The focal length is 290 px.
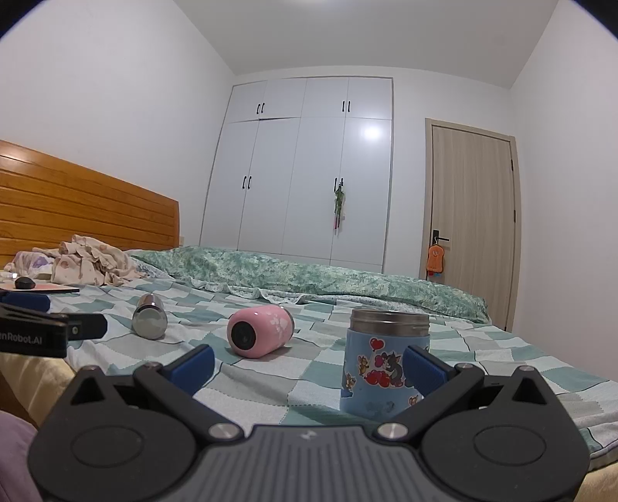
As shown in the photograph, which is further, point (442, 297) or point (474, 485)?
point (442, 297)

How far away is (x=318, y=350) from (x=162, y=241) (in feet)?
6.26

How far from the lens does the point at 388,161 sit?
2.26m

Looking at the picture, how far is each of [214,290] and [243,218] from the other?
155.2 centimetres

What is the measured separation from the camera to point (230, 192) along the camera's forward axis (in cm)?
255.6

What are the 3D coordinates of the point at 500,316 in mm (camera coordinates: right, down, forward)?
(1580, 311, 2042)

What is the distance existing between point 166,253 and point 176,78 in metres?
1.59

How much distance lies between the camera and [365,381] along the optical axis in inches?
9.12

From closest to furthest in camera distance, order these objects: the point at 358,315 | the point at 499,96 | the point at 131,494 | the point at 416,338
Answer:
the point at 131,494
the point at 416,338
the point at 358,315
the point at 499,96

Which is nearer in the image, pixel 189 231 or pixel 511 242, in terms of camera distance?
pixel 511 242

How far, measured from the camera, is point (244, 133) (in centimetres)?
253.7

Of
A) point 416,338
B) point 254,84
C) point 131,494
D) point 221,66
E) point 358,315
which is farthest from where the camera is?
point 254,84

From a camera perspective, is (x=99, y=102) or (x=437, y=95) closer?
(x=99, y=102)

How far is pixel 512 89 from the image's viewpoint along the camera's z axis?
6.247 ft

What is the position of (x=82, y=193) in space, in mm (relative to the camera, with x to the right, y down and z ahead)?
(-1299, -482, 1186)

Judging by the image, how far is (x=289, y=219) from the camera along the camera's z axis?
242.6 centimetres

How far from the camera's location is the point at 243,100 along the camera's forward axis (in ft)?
8.37

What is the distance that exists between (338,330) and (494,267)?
2008 mm

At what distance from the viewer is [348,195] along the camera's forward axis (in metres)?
2.32

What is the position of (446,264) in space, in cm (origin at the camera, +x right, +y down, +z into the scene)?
(108.0, -11.9, 215.4)

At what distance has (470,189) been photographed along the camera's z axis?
6.924 ft

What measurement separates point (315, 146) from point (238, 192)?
0.82 meters

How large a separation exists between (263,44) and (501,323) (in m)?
3.38
